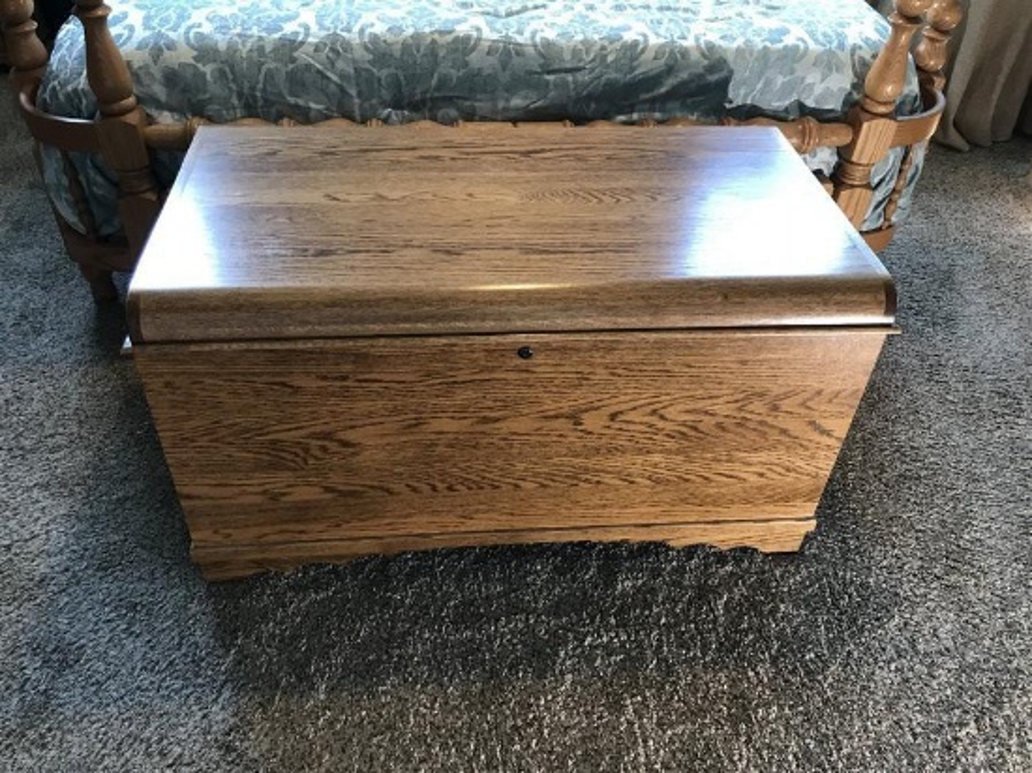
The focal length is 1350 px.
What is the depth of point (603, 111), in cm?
260.0
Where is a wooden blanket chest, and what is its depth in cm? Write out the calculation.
Position in the image: (500, 340)
Endpoints: (134, 346), (888, 329)
Size in the image = sqrt((888 - 134)^2 + (346 - 329)^2) = 754 px
Actual size ≈ 114.5 cm
Depth = focal length * actual size / size in the image = 1350 * 114.5 / 754 = 205.0 cm
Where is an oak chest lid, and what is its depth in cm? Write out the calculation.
Position in the image: (496, 237)
Endpoints: (152, 237), (856, 237)
Size in the image = 856 - 152 = 704 px
Actual size ≈ 105.7 cm
Depth = focal length * actual size / size in the image = 1350 * 105.7 / 704 = 202.7 cm
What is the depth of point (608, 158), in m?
2.24
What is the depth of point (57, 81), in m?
2.54
